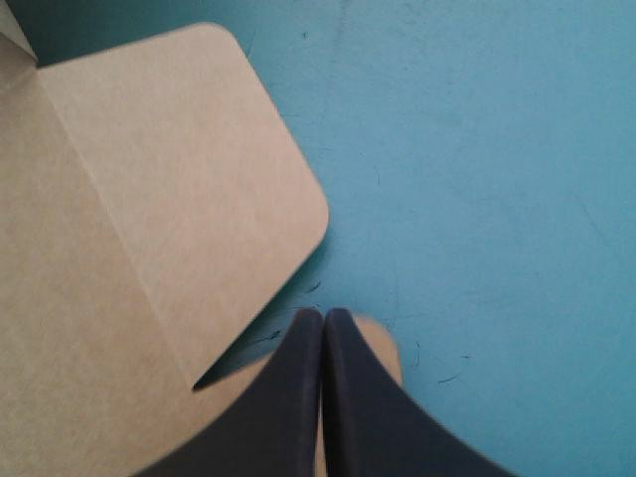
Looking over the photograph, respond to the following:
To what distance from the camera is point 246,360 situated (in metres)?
0.26

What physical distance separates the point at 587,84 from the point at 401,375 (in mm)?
199

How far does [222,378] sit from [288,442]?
0.20 m

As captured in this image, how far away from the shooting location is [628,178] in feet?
0.91

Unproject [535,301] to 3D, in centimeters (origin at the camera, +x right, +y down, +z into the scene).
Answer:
(11.7, 4.6, 26.4)

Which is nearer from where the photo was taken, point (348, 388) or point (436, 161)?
point (348, 388)

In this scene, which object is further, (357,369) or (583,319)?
(583,319)

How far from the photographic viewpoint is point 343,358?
9.3cm

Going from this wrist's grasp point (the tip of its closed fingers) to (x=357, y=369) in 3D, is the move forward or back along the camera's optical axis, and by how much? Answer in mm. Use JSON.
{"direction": "back", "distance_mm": 33}

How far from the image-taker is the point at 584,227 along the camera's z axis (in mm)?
272

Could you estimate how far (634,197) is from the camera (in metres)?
0.28

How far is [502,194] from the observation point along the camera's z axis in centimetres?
27.8

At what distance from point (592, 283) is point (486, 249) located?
5.8cm

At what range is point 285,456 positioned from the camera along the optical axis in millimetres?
63

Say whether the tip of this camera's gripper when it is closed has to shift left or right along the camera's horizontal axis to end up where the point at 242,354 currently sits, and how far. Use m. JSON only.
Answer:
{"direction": "left", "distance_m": 0.041}

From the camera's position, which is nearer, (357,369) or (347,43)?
(357,369)

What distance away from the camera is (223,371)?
0.858 ft

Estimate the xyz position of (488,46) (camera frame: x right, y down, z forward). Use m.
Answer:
(0.103, -0.102, 0.298)

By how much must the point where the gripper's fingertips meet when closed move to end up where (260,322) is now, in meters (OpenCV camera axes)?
(-0.032, 0.026, 0.144)

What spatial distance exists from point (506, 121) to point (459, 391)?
15.3cm

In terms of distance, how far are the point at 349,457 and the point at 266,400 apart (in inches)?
0.75

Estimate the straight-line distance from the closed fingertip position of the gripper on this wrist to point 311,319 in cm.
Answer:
1.5

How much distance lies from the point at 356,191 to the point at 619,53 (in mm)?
178

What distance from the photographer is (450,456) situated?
0.210 ft

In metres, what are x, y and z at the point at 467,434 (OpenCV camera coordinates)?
(0.076, 0.111, 0.251)
